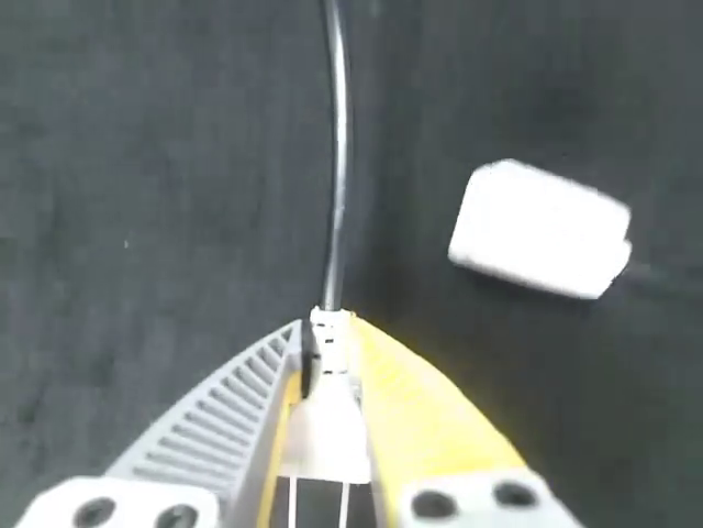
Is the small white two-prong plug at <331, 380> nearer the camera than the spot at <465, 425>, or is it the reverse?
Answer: the spot at <465, 425>
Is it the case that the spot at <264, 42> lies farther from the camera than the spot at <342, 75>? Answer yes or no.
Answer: yes
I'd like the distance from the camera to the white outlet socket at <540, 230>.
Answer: about 0.158m
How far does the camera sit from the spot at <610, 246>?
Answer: about 0.162m
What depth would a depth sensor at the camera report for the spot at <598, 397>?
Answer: about 0.179m
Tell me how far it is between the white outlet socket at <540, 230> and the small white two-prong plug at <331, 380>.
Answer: about 0.084m
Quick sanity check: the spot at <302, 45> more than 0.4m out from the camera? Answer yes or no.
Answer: no
